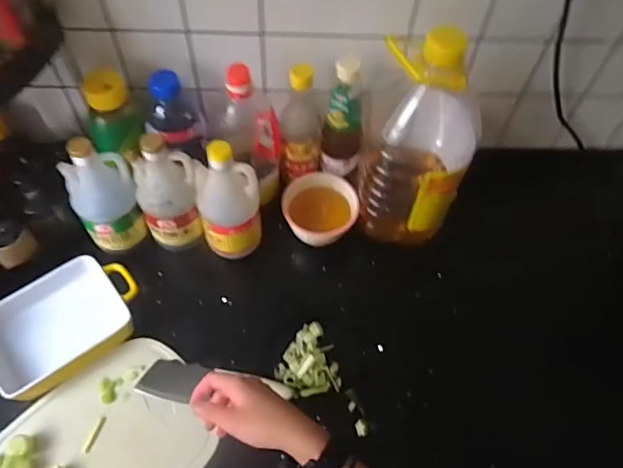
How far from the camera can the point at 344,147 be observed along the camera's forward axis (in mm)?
791

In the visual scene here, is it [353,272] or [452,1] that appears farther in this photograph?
[353,272]

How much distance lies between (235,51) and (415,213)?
13.64 inches

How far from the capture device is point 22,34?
22.64 inches

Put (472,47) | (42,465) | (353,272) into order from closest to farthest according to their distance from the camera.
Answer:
(42,465) → (472,47) → (353,272)

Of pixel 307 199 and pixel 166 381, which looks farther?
pixel 307 199

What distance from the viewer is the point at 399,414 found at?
0.686 meters

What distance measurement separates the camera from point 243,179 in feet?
2.215

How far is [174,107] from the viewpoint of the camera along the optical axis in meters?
0.724

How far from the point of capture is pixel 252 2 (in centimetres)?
64.5

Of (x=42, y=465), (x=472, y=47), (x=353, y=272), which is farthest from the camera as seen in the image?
(x=353, y=272)

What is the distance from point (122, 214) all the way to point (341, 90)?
358 millimetres

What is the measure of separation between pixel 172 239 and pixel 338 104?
0.317m

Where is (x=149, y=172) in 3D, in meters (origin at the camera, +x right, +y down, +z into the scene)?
(-0.223, -0.084, 0.687)

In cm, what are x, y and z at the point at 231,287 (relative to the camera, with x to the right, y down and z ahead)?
(-12.5, 8.3, 78.3)

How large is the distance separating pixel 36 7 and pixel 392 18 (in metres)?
0.444

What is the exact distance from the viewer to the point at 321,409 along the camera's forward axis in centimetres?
68.6

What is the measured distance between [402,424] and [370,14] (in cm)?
55.4

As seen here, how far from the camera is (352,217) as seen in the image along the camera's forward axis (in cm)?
79.2

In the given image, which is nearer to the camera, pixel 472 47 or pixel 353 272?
pixel 472 47

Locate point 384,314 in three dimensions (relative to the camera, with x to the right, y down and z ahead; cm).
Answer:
(11.2, 12.3, 76.6)

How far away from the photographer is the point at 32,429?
65.2 centimetres

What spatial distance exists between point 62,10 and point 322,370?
0.590 meters
